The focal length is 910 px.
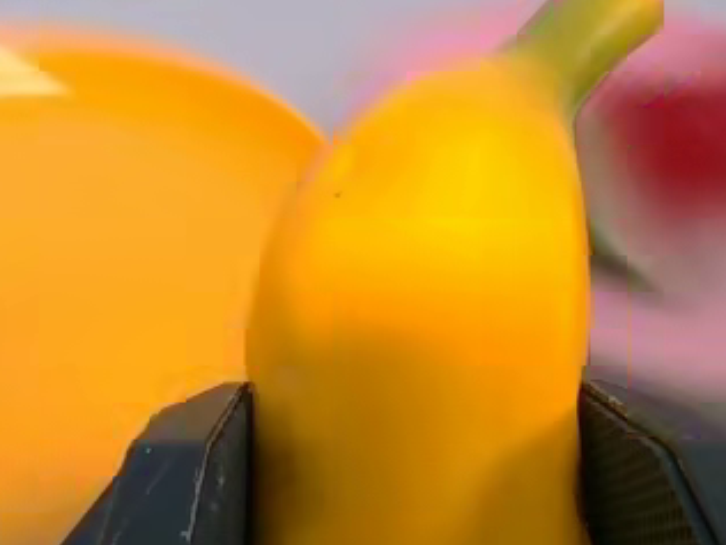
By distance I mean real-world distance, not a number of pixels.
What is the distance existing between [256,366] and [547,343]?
30 mm

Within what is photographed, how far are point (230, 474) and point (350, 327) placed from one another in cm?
1.7

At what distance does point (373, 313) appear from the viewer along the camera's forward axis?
0.279ft

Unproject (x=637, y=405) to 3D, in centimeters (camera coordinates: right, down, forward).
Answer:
(2.5, 1.2, 8.3)

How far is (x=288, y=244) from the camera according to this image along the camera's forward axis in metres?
0.09

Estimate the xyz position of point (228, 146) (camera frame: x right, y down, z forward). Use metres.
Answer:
(-0.042, -0.039, 0.284)

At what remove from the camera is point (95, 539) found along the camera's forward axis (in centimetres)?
6.6

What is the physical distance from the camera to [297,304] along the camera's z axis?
88 millimetres

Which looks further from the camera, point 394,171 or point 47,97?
point 47,97

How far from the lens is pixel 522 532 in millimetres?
81

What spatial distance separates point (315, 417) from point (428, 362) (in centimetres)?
1.2

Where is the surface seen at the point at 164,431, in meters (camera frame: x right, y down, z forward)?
(-0.018, 0.014, 0.080)

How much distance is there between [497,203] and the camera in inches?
3.67

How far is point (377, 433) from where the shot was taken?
82mm

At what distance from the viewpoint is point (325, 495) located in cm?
8.2

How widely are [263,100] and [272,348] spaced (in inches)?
8.22

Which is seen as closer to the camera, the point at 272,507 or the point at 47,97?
the point at 272,507

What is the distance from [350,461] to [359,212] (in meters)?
0.03

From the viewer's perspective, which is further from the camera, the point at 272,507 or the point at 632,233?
the point at 632,233

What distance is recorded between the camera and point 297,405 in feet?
0.28

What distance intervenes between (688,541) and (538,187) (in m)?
0.04
